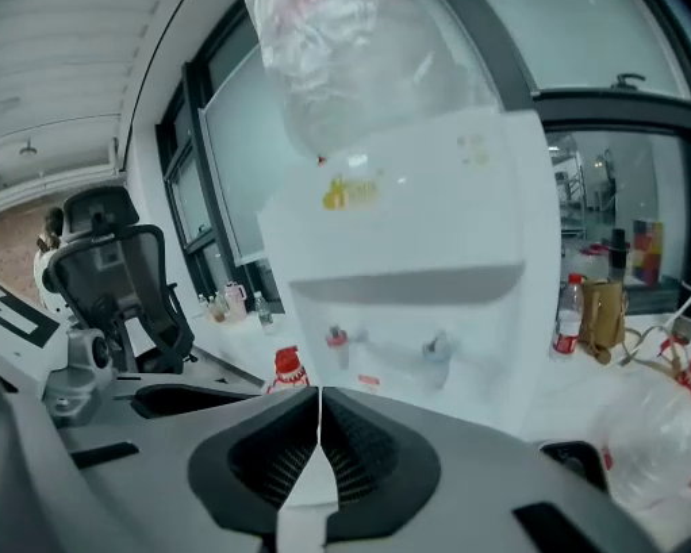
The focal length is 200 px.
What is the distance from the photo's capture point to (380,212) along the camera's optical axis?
6.43 inches

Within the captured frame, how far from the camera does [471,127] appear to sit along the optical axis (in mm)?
112

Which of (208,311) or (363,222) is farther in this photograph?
(208,311)

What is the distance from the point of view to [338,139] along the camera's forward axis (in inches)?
9.01

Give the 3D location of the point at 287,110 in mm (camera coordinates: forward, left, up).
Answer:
(244, 77, 240)

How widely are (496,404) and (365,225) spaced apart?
0.233 m

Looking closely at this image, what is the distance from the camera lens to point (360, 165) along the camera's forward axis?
6.28 inches

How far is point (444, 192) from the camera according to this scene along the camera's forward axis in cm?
13.5

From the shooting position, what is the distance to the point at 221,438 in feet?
0.152

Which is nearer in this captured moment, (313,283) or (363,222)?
(363,222)

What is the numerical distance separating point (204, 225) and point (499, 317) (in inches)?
76.35

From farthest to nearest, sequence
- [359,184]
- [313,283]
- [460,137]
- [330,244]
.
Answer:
[313,283], [330,244], [359,184], [460,137]

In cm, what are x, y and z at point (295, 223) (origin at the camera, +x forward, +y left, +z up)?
(21.6, 5.4, 5.8)

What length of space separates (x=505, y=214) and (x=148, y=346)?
3.732 feet

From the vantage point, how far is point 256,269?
4.833ft

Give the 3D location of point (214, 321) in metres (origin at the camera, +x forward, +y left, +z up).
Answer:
(1.377, 1.016, -0.338)

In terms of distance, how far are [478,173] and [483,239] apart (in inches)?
1.77

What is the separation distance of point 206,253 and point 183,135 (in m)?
1.234

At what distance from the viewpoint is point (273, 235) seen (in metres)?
0.243

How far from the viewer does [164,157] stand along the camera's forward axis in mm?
1552

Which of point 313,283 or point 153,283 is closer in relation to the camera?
point 313,283

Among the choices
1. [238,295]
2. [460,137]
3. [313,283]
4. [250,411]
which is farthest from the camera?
[238,295]

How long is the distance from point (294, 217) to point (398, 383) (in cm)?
24.4
